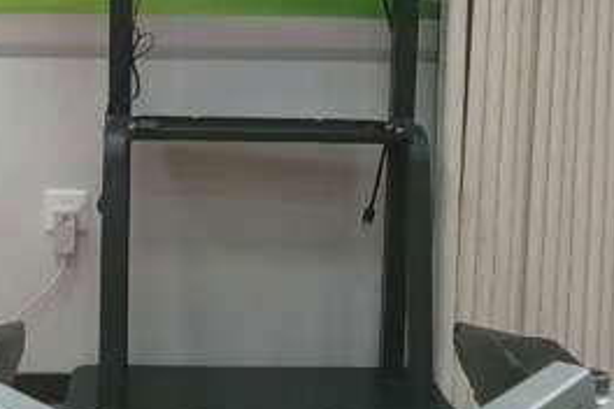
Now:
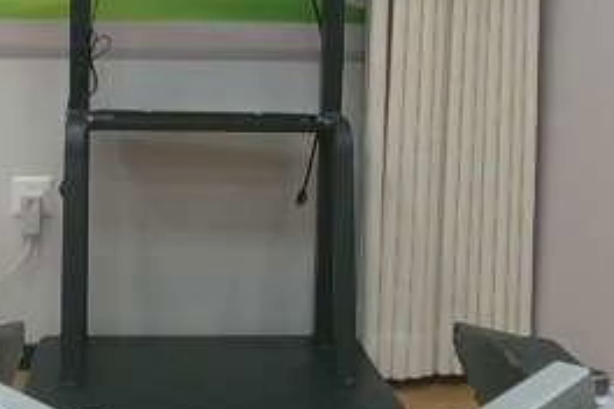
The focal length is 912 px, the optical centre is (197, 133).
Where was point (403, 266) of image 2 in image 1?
[483, 292]
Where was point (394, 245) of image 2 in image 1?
[472, 268]
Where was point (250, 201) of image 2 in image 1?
[308, 217]
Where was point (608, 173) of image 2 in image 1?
out of view
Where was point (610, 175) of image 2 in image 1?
out of view
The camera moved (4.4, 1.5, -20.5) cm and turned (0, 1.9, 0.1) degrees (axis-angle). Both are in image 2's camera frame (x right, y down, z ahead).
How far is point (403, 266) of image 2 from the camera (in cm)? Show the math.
In image 1: (483, 292)
Lens distortion: small
Corrected for the turn = (483, 292) rotated by (0, -1.9, -0.1) degrees = (450, 290)
Disparity in x = 450 − 403 = 47 px
Pixels from centre = 450 − 197 = 253 px
Depth = (focal length × move right − pixels from centre × move ahead) ÷ disparity = (912 × 4.4 − 253 × (-20.5)) ÷ 47 = (4012.8 − (-5186.5)) ÷ 47 = 9199.3 ÷ 47 = 195.7 cm
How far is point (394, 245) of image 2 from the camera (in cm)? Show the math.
In image 1: (472, 268)
Lens distortion: small
Corrected for the turn = (472, 268) rotated by (0, -1.9, -0.1) degrees = (440, 266)
Disparity in x = 440 − 394 = 46 px
Pixels from centre = 440 − 197 = 243 px
Depth = (focal length × move right − pixels from centre × move ahead) ÷ disparity = (912 × 4.4 − 243 × (-20.5)) ÷ 46 = (4012.8 − (-4981.5)) ÷ 46 = 8994.3 ÷ 46 = 195.5 cm
